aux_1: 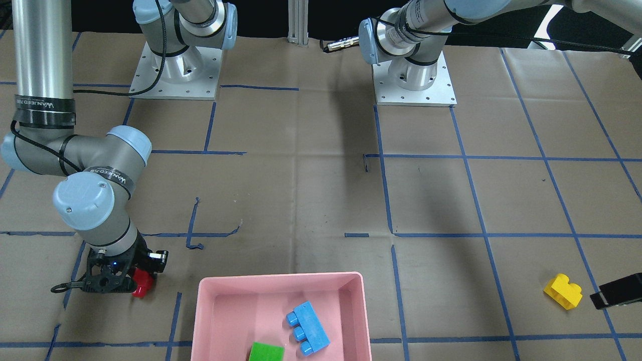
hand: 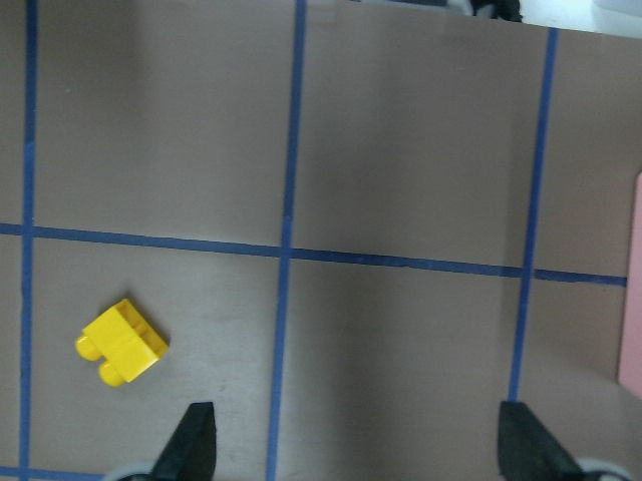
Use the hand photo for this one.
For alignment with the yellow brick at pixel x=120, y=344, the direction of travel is left.
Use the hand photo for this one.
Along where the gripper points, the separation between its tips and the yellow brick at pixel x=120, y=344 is 25 cm.
